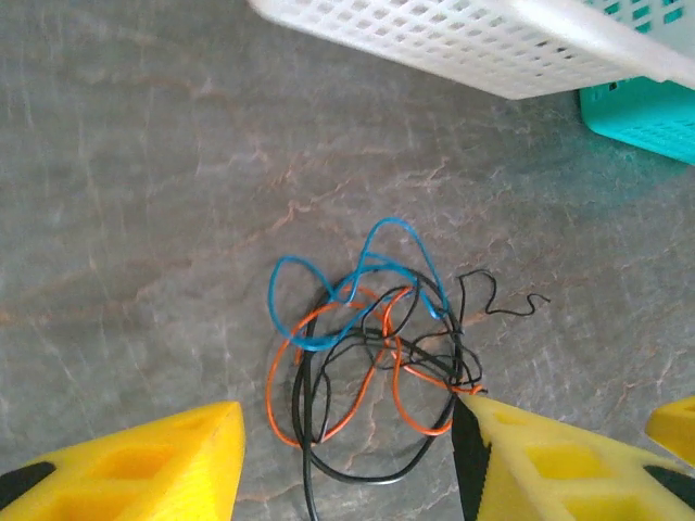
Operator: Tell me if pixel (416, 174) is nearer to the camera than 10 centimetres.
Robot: no
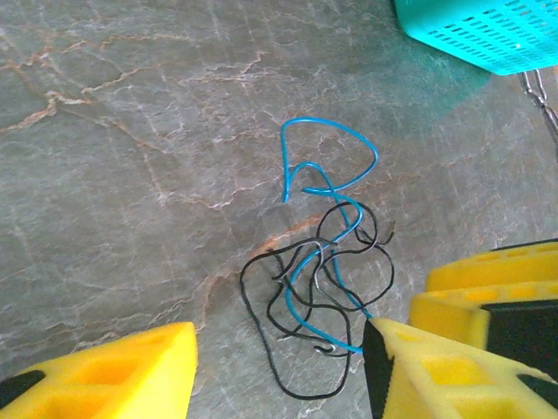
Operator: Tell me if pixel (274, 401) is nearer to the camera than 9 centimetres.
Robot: no
